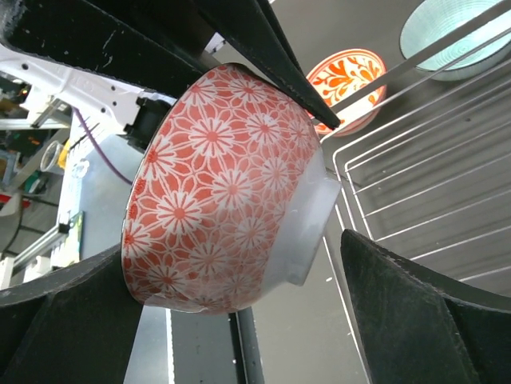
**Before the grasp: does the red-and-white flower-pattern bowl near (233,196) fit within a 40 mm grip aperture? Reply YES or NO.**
NO

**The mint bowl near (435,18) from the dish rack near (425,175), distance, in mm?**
Roughly 182 mm in a straight line.

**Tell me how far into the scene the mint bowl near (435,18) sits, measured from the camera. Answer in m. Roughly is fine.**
0.35 m or so.

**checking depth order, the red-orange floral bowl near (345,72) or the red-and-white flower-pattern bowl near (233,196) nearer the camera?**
It looks like the red-and-white flower-pattern bowl is nearer.

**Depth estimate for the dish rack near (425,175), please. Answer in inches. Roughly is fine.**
13 in.

